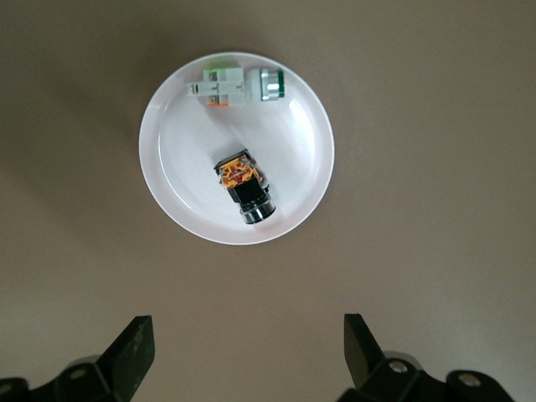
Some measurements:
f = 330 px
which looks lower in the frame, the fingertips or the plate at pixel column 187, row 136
The fingertips.
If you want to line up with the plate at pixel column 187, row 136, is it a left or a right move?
Left.
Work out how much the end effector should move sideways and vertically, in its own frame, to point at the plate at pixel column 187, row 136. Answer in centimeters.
6.8 cm left / 10.6 cm up.
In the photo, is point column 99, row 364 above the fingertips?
No.
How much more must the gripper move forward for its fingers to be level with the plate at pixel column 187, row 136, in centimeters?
16.4 cm.
